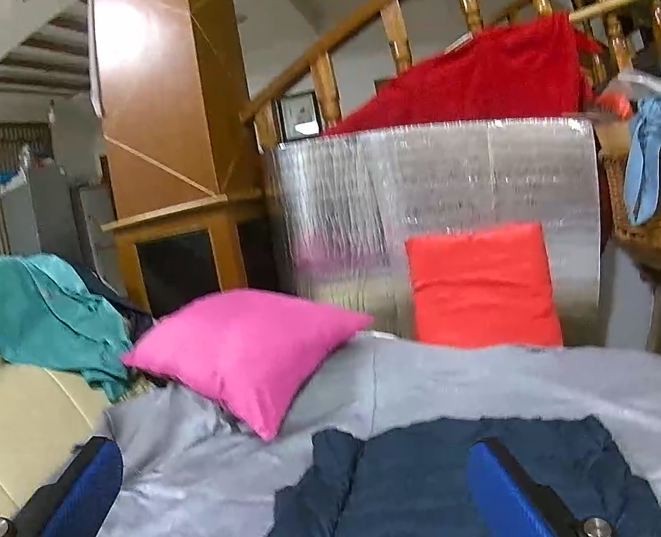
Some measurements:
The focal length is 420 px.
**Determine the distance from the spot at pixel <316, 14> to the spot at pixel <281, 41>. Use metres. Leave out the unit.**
0.510

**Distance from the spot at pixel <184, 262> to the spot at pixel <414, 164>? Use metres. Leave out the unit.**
0.735

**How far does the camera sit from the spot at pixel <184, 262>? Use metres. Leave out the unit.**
1.183

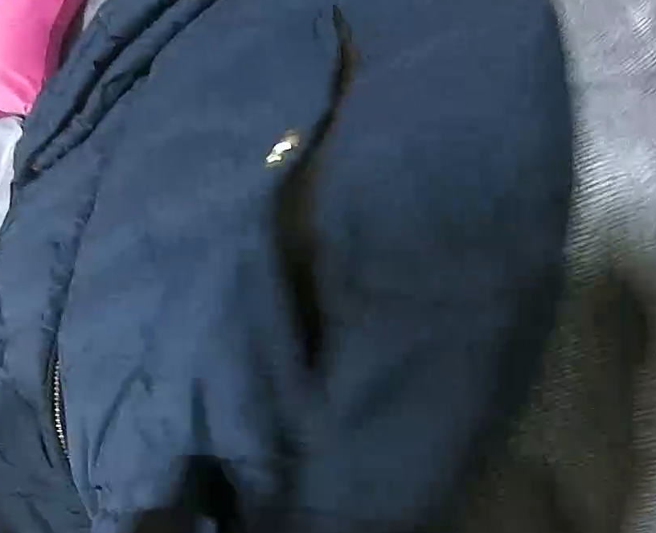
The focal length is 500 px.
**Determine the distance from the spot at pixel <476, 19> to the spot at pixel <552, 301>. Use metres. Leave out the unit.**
0.085

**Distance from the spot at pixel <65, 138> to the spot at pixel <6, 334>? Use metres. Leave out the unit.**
0.193

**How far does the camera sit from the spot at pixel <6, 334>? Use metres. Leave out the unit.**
0.244

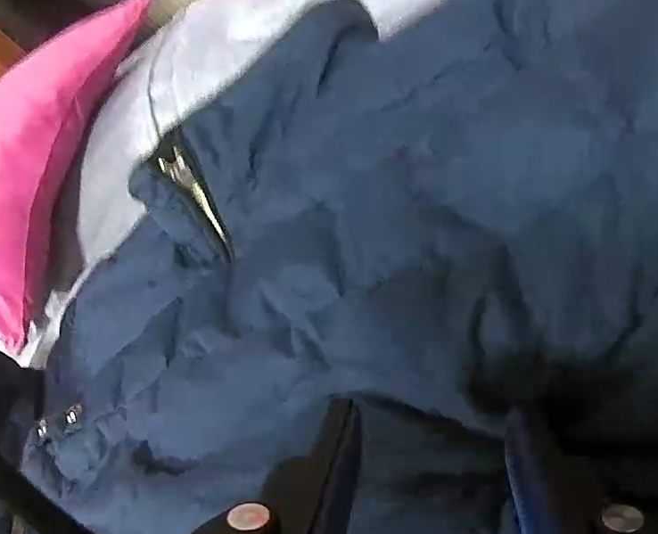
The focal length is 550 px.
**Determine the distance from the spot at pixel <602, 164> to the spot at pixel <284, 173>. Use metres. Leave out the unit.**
0.154

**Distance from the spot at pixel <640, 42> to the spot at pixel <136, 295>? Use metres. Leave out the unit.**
0.301

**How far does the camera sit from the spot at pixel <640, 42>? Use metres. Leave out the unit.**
0.142

